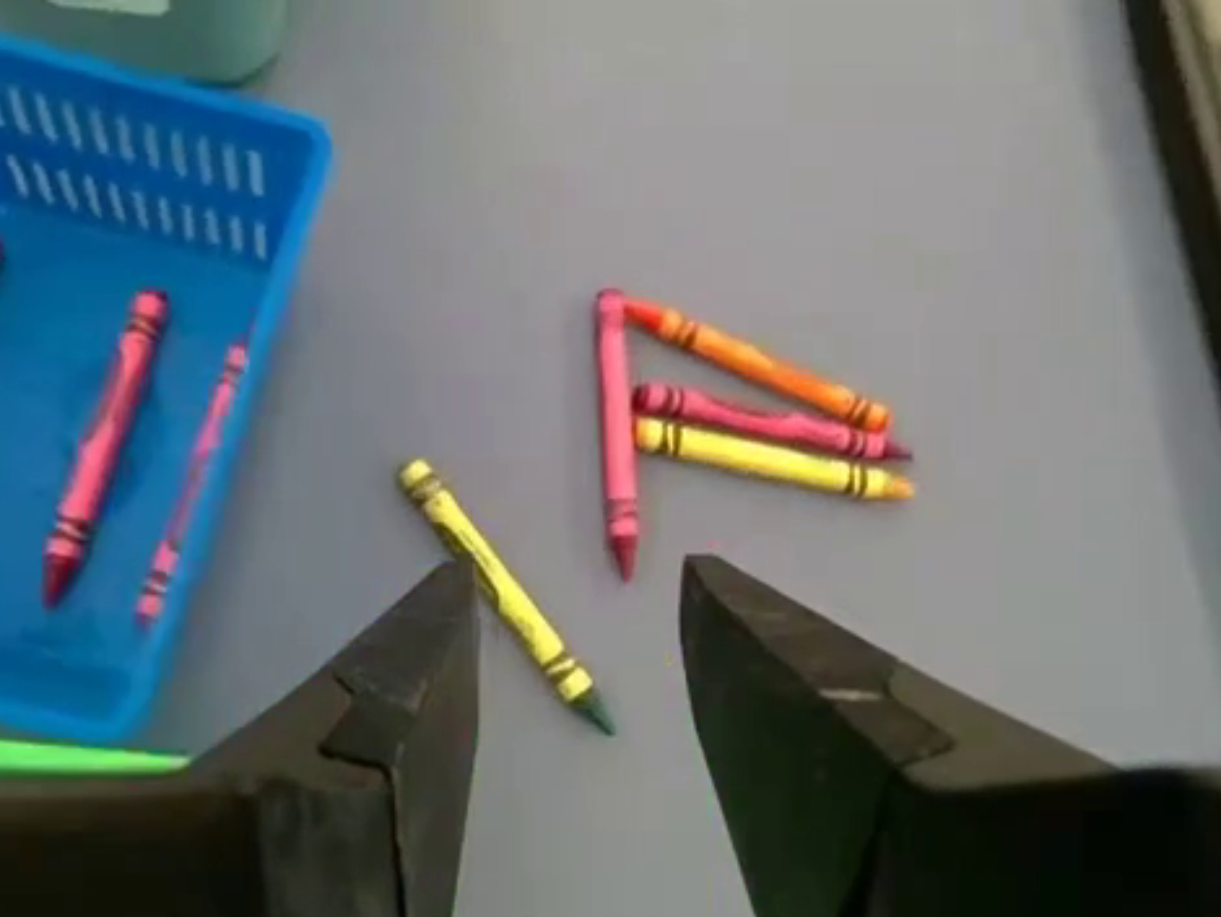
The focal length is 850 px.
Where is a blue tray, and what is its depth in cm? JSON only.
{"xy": [138, 180], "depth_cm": 23.2}
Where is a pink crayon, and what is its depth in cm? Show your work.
Pixel: (663, 401)
Edge pixels: (632, 393), (909, 452)
Span in pixels = √((909 - 632)² + (452 - 393)²) = 283 px
Physical span ≈ 9.1 cm
Depth = focal length × physical span / span in pixels = 850 × 9.1 / 283 = 27.3 cm
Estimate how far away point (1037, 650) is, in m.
0.254
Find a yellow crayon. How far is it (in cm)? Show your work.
Pixel: (427, 492)
Edge pixels: (406, 465), (611, 732)
Span in pixels = √((611 - 406)² + (732 - 465)²) = 337 px
Physical span ≈ 9.1 cm
Depth = focal length × physical span / span in pixels = 850 × 9.1 / 337 = 23.0 cm
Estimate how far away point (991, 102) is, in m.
0.332
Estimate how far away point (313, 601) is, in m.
0.226
